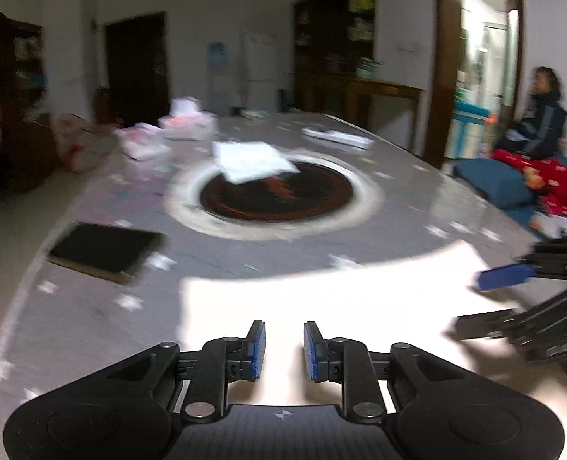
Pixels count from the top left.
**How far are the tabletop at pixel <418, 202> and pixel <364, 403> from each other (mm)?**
I'd say 375 millimetres.

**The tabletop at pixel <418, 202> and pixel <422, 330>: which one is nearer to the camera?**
Pixel <422, 330>, I think.

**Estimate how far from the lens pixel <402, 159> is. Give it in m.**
0.547 metres.

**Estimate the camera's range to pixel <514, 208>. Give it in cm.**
I'd estimate 103.5 centimetres.

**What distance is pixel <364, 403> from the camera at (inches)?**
2.3 inches.

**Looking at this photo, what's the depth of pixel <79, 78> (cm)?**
The camera is 260.8 centimetres from pixel <79, 78>.

